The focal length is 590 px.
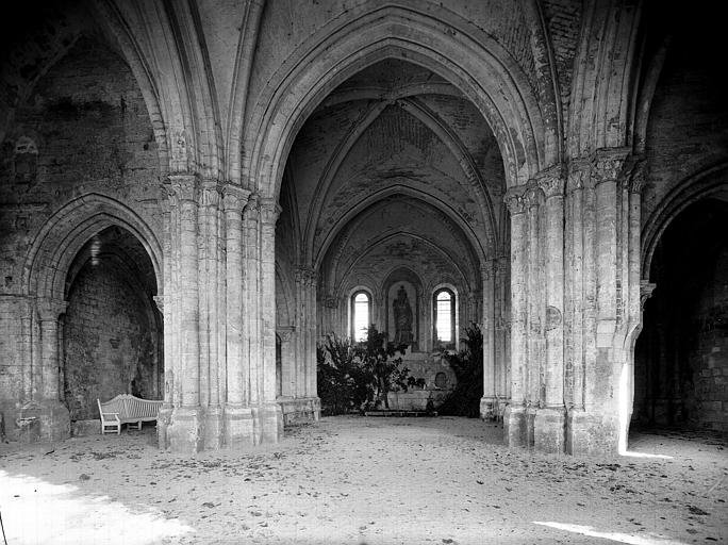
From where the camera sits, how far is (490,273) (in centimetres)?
1789

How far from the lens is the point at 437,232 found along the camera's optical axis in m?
23.3

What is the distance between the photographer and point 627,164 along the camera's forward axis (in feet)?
30.8

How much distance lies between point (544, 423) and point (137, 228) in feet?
28.5

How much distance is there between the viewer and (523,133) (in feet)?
35.1

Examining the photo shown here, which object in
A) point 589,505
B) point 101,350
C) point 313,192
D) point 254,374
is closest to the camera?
point 589,505

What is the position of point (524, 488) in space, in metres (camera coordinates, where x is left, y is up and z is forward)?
(-1.90, -2.56, 7.00)

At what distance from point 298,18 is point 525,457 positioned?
870 centimetres

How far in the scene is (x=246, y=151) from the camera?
11180 millimetres

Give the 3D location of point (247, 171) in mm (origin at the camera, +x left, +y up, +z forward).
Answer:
(2212, 1909, 11195)

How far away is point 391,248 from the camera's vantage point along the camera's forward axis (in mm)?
26547

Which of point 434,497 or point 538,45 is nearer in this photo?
point 434,497

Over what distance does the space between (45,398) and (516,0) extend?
38.7 feet

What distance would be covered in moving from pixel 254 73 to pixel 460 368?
12.7 m

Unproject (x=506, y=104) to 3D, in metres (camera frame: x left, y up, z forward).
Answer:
(-2.62, 3.09, 10.89)

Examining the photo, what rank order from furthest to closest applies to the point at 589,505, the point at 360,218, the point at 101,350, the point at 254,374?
the point at 360,218, the point at 101,350, the point at 254,374, the point at 589,505

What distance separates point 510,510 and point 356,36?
9.03 meters

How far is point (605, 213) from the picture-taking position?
371 inches

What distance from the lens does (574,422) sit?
9.38 m

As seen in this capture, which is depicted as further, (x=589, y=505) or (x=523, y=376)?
(x=523, y=376)

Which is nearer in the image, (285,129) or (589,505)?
(589,505)

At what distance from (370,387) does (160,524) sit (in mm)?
15357

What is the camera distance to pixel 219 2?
412 inches
